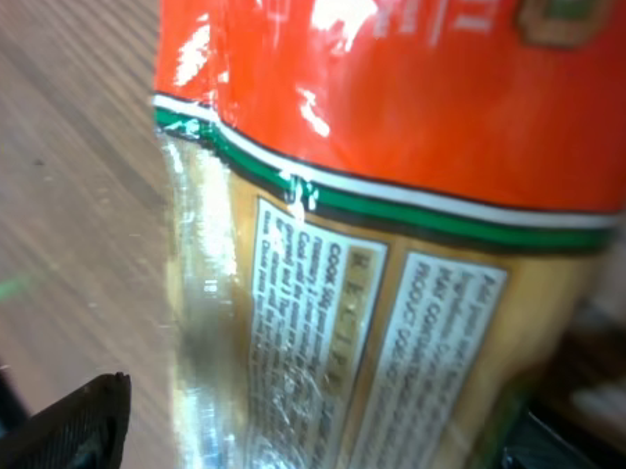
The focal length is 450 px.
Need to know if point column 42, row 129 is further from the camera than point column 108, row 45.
yes
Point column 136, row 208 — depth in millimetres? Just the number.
156
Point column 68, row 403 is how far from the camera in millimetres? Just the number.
77
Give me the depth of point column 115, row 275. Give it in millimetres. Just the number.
181
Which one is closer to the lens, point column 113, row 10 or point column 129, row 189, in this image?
point column 113, row 10
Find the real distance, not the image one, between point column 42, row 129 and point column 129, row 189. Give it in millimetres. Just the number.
58
